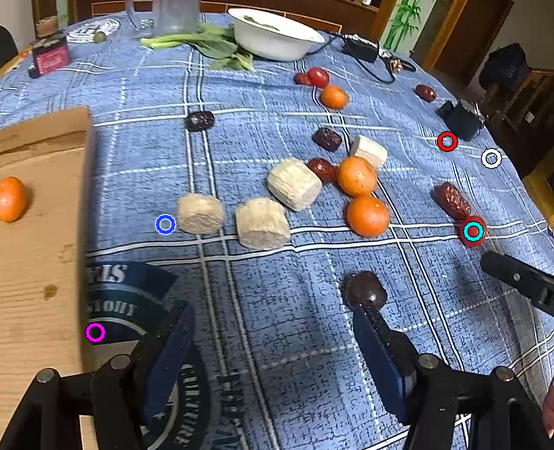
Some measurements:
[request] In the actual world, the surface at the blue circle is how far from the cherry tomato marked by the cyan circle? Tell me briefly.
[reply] Around 26.9cm.
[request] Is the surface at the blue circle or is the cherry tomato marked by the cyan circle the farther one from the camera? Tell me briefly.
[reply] the cherry tomato marked by the cyan circle
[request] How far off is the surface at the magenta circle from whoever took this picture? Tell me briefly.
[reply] About 12.7cm from the camera.
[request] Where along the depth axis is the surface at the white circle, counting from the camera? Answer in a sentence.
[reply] It's 37.2cm away.
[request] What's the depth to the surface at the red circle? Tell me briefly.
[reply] About 34.7cm from the camera.
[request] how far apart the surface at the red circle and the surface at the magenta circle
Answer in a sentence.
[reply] They're about 45.6cm apart.
